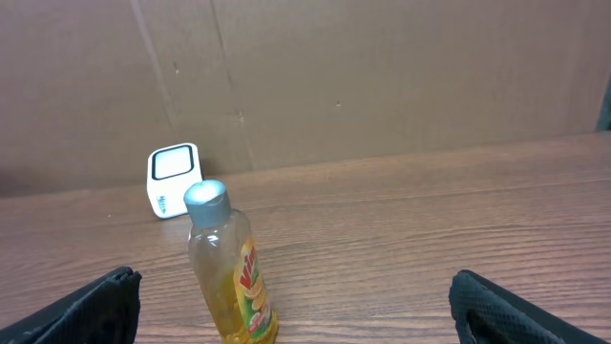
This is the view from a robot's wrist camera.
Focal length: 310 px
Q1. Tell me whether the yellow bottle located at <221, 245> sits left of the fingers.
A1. yes

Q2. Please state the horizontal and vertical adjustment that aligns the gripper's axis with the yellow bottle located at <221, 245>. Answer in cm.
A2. 6.0 left / 7.3 down

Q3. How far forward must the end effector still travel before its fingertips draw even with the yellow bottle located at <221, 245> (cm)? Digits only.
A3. 11.2

